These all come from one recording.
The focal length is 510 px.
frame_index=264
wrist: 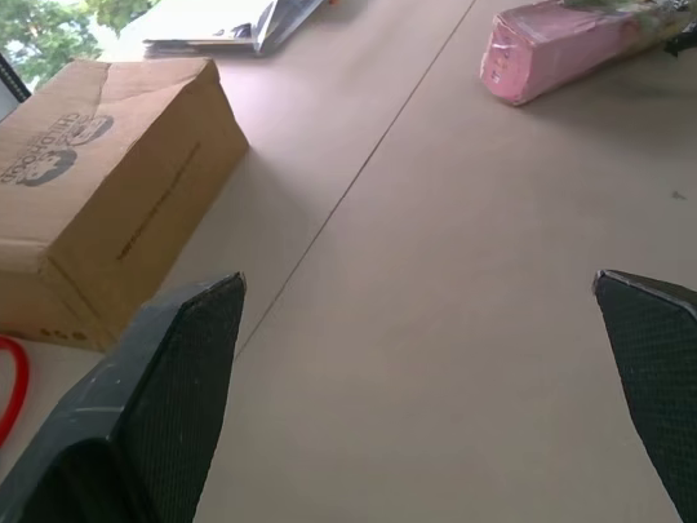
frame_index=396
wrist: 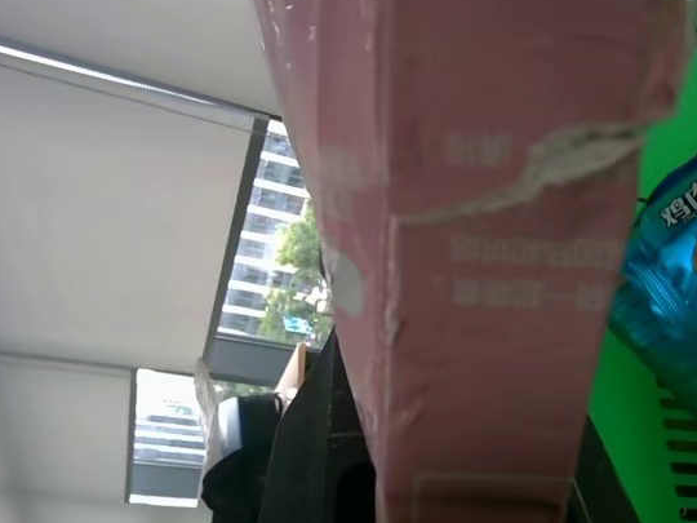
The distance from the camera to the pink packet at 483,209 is 4.9 cm.
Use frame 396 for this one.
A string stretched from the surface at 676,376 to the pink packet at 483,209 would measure 26.8 cm.
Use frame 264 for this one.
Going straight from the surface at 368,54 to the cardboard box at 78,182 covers 28.8 cm.
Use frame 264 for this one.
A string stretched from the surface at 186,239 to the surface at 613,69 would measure 34.9 cm.
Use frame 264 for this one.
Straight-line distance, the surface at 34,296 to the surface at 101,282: 3.5 cm.
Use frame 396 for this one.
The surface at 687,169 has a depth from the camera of 23.3 cm.
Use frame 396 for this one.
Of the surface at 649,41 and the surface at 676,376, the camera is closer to the surface at 649,41.
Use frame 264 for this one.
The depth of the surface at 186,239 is 36.9 cm.
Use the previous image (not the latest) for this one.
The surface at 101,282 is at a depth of 30.4 cm.
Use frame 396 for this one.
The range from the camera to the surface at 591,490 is 6.5 cm.
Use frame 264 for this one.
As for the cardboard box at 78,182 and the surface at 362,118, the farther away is the surface at 362,118.
